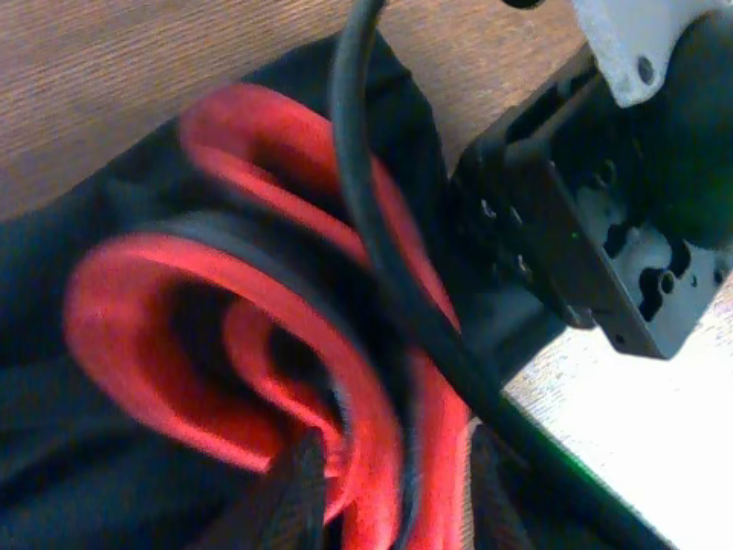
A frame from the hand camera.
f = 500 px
Guess how far the spot at (x=457, y=51) is from the lens. (in centimeters) Answer in a sentence.

The camera is separated from the spot at (x=457, y=51) by 23.1 centimeters.

How much distance lies between the spot at (x=287, y=61) and the spot at (x=669, y=80), point to point? (in centimeters) Answer in a sentence.

The actual distance between the spot at (x=287, y=61) and the spot at (x=669, y=80) is close to 15.3 centimeters.

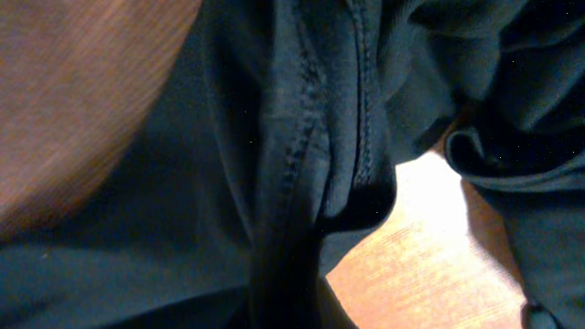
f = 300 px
Guess how far the spot at (x=66, y=28) is from the lens. (in centimeters) Answer in a sentence.

The camera is separated from the spot at (x=66, y=28) by 12.4 centimeters.

How much distance lies between the spot at (x=491, y=200) and the spot at (x=505, y=312), point to point? (in centimeters) Answer in a sentence.

The actual distance between the spot at (x=491, y=200) and the spot at (x=505, y=312) is close to 9.2 centimeters.

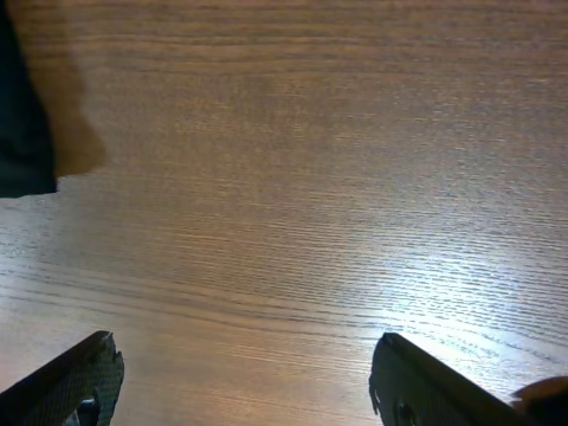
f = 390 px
Guess how far the spot at (x=182, y=168) is from the lens. (in centimeters) Answer in a sentence.

The camera is separated from the spot at (x=182, y=168) by 22.5 centimeters.

How much distance lies between the spot at (x=328, y=59) and the spot at (x=362, y=133), point to point? (in centimeters) Answer in a sentence.

The actual distance between the spot at (x=328, y=59) and the spot at (x=362, y=133) is close to 4.2 centimeters.

